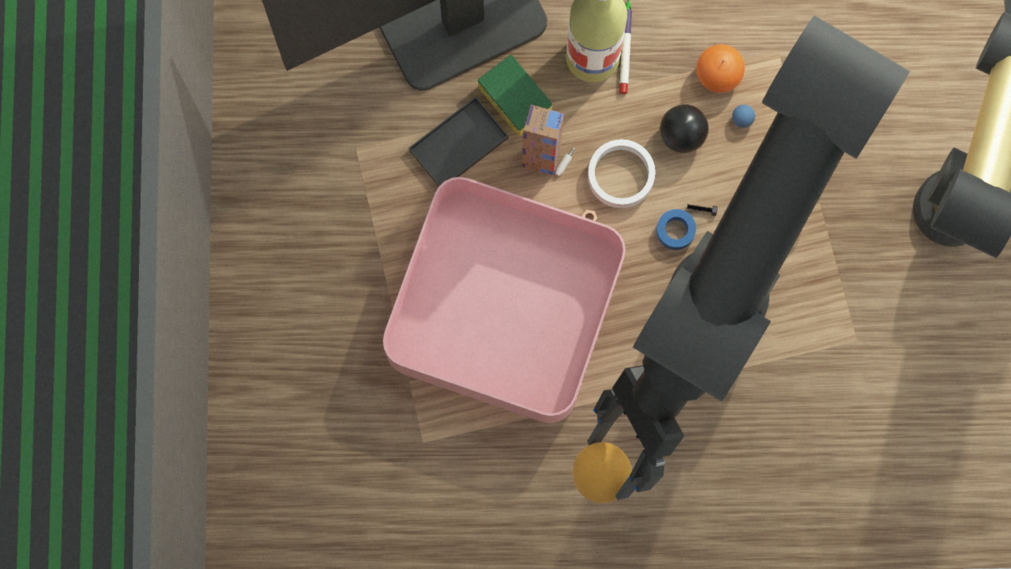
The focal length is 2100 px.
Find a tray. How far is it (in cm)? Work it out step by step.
Location: (458, 142)
Edge pixels: (424, 169), (492, 116)
Size in pixels = √((492 - 424)² + (169 - 116)²) = 86 px
Physical size ≈ 12.2 cm
Distance = focal length × physical size / size in pixels = 2100 × 12.2 / 86 = 297.9 cm
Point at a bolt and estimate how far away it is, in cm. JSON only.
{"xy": [704, 209], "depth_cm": 292.2}
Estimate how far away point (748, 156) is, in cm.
294.6
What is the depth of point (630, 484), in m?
2.436
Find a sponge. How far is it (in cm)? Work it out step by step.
Location: (512, 92)
Edge pixels: (496, 109), (532, 80)
Size in pixels = √((532 - 496)² + (109 - 80)²) = 46 px
Physical size ≈ 6.6 cm
Distance = focal length × physical size / size in pixels = 2100 × 6.6 / 46 = 301.3 cm
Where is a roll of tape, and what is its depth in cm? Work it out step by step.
Location: (678, 216)
Edge pixels: (656, 229), (696, 229)
Size in pixels = 696 - 656 = 40 px
Physical size ≈ 5.5 cm
Distance = focal length × physical size / size in pixels = 2100 × 5.5 / 40 = 288.8 cm
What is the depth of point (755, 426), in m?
2.871
